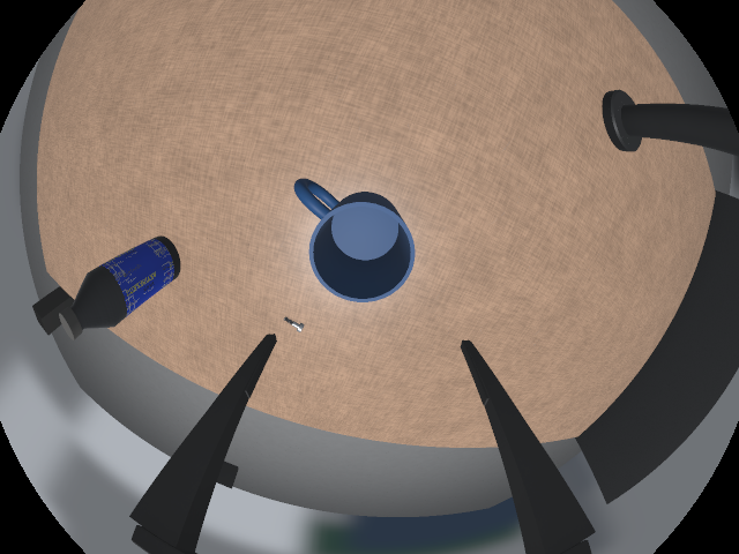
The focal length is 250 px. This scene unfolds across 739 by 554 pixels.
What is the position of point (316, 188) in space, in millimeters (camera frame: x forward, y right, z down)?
(198, -45, -75)

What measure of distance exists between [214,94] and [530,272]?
425mm

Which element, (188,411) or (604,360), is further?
(188,411)

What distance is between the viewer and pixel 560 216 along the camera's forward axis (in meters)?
0.230

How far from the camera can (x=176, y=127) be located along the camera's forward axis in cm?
18.9

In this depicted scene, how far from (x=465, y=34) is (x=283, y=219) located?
0.283 m

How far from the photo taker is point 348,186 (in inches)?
8.92

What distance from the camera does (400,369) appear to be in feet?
1.062

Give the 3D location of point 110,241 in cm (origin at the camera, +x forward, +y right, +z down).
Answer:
(24.4, -43.2, -5.9)

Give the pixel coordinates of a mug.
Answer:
[357,244]

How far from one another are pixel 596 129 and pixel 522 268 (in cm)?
22.2

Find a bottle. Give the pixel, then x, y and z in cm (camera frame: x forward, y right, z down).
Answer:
(121, 286), at (16.0, -25.1, 1.0)

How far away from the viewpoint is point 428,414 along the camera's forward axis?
373 millimetres

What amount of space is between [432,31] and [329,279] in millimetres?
267

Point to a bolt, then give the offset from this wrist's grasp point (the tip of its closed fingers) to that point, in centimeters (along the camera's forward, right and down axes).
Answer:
[295,324], offset (18.1, -8.9, 2.9)

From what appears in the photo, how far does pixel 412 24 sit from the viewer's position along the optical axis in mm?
151

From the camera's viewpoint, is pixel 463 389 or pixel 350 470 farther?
pixel 350 470

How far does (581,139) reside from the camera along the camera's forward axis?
7.37 inches

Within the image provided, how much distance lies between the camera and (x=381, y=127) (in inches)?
7.97

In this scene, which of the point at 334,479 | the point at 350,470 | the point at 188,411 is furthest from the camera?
the point at 334,479
